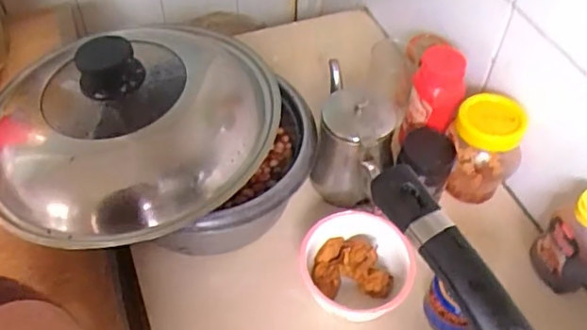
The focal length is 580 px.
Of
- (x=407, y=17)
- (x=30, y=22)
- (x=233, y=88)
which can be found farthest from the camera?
(x=407, y=17)

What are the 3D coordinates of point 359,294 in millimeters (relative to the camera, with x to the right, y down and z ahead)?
(75, 148, 665)

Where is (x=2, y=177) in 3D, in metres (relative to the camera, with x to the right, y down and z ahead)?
(-0.340, 0.015, 0.682)

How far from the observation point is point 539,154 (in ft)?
2.32

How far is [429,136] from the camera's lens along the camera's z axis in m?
0.74

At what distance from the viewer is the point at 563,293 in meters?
0.70

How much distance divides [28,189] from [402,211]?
44.4 centimetres

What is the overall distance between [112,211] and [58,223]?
0.06 m

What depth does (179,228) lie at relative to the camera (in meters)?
0.59

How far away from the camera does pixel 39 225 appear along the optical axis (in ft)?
1.98

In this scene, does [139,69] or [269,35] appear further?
[269,35]

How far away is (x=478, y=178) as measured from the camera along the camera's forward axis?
0.71m

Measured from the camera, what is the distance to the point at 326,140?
0.70 metres

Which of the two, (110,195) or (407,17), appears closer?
(110,195)

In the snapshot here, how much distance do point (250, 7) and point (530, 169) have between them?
751 millimetres

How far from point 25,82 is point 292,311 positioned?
45.9cm

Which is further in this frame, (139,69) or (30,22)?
(30,22)

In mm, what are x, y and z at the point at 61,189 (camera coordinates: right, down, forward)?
(-250, 26, 630)

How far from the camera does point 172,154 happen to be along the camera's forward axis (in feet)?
2.07

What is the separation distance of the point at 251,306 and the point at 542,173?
1.259 ft

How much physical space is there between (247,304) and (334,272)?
10.6 cm

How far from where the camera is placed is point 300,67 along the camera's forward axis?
3.241 feet

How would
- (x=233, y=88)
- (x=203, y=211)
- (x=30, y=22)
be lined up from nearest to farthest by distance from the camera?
(x=203, y=211), (x=233, y=88), (x=30, y=22)
